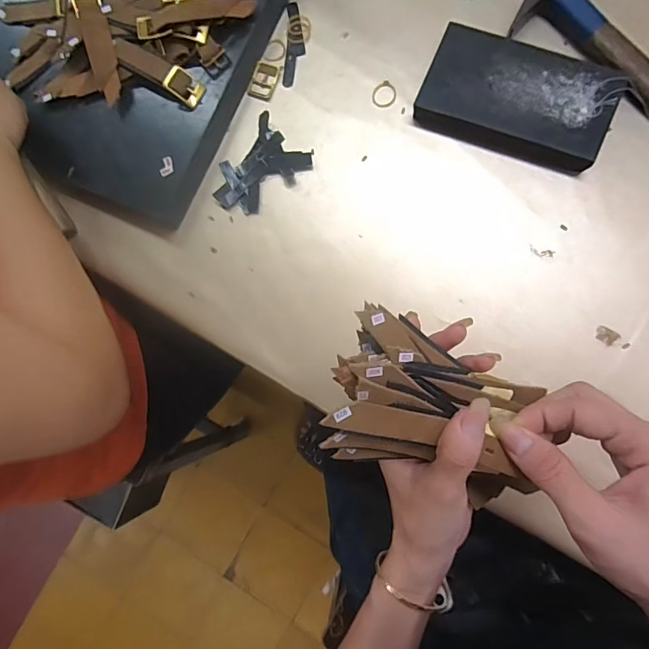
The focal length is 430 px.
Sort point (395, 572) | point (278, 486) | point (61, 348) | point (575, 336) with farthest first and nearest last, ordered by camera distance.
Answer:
point (278, 486)
point (575, 336)
point (61, 348)
point (395, 572)

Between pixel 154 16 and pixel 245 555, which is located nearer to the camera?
pixel 154 16

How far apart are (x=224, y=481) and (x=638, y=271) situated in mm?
998

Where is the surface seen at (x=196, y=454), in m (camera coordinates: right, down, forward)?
(-0.236, 0.240, 0.791)

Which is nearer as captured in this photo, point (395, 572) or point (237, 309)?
point (395, 572)

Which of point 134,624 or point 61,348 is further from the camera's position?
point 134,624

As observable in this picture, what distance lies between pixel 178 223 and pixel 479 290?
27.7 centimetres

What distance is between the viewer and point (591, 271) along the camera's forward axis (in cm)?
36.0

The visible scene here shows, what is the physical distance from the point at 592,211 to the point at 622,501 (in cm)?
25.2

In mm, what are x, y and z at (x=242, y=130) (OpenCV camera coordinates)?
(-76, -179, 404)

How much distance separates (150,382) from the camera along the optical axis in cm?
49.4

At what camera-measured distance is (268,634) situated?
1.025 metres

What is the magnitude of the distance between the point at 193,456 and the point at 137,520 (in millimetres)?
420

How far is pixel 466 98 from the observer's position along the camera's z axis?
14.34 inches

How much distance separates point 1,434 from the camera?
0.886ft

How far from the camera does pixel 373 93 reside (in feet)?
1.300

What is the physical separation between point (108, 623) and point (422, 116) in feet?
4.394

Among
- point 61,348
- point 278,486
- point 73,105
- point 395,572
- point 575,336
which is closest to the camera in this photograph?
point 395,572

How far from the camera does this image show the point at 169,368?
0.514 meters

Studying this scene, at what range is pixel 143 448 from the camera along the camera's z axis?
1.622ft

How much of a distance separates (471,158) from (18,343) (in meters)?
0.377

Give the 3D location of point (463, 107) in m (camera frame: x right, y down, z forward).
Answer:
(0.115, -0.181, 0.365)

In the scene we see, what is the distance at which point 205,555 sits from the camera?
107.5 centimetres
